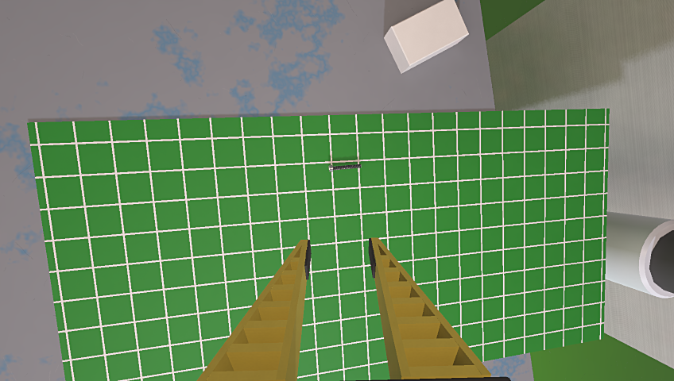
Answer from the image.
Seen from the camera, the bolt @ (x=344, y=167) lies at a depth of 238 mm.
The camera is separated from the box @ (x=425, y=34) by 227 mm.
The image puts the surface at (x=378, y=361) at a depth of 262 mm.
